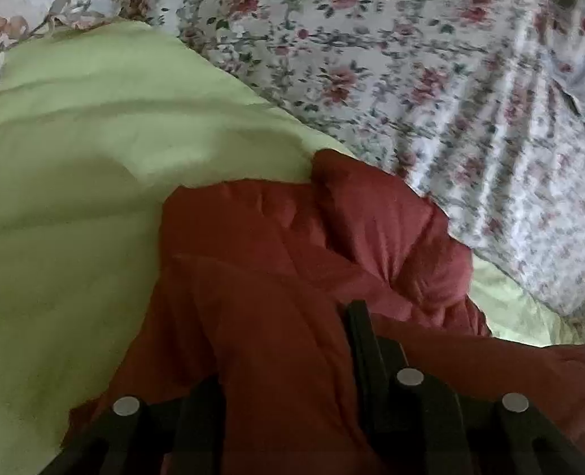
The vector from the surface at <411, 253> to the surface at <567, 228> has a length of 0.448m.
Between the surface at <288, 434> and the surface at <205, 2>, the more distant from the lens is the surface at <205, 2>.
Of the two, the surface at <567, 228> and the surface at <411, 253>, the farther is the surface at <567, 228>.
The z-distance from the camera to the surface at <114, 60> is 0.281m.
